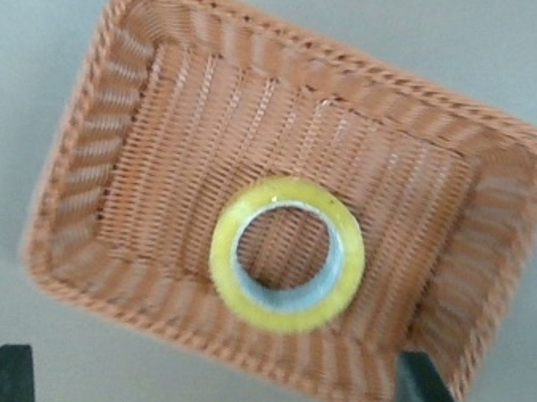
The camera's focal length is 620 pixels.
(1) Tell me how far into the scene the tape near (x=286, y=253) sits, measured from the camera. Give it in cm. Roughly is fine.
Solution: Depth: 51cm.
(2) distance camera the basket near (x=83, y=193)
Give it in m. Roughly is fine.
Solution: I'd estimate 0.47m.
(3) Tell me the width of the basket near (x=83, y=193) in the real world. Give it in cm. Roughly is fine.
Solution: Maybe 24cm.
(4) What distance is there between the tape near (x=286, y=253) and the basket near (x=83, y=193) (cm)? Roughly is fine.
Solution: Approximately 17cm.
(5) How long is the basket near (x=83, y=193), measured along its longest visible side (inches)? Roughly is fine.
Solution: 14in end to end.
